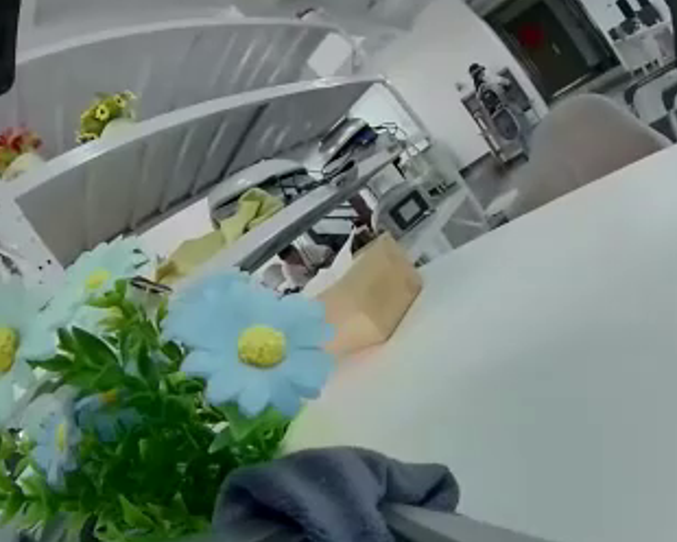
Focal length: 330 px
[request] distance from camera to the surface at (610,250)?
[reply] 8.0 in
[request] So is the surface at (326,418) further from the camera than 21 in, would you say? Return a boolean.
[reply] false
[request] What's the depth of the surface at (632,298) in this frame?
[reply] 6.0 in
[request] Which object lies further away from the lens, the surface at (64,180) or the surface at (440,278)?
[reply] the surface at (64,180)
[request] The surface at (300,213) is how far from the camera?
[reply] 40.5 in
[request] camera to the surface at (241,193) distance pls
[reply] 44.7 in
